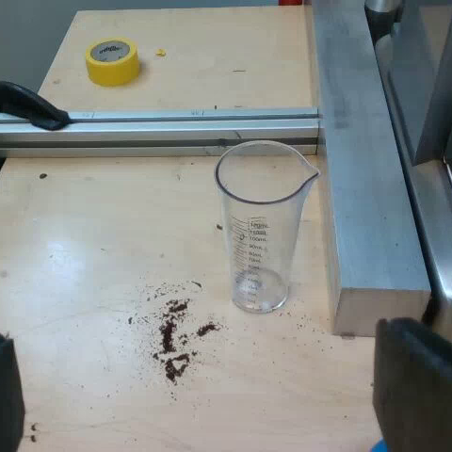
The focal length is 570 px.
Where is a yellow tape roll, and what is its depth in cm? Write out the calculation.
Pixel: (112, 58)
Opposite edges: (87, 66), (137, 58)
Size in pixels = sqrt((137 - 87)^2 + (66 - 58)^2) = 51 px
Real size ≈ 5.2 cm
Distance = focal length * real size / size in pixels = 570 * 5.2 / 51 = 58.1 cm
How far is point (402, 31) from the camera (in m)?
0.450
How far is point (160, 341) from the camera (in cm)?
38.0
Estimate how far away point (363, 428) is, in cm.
32.9
